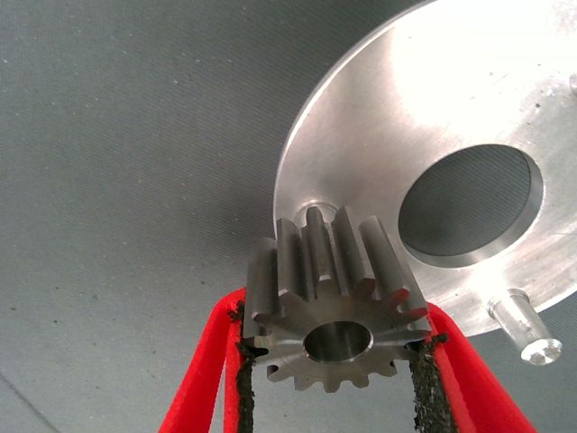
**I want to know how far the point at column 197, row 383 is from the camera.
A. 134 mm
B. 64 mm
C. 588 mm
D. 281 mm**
B. 64 mm

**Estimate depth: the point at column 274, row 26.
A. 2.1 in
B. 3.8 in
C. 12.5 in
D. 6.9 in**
B. 3.8 in

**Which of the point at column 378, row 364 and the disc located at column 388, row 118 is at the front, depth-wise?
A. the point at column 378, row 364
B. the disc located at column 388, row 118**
A. the point at column 378, row 364

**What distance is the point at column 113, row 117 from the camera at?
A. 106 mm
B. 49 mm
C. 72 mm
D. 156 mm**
A. 106 mm

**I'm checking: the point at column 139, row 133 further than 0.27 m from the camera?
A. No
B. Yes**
A. No

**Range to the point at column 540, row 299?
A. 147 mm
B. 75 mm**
A. 147 mm

